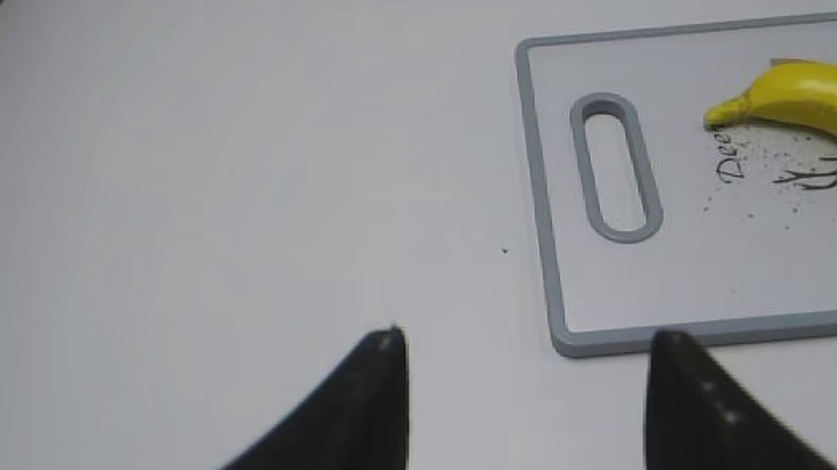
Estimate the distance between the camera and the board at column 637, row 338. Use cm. 37.1 centimeters
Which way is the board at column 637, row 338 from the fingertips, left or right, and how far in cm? right by 5.5 centimeters
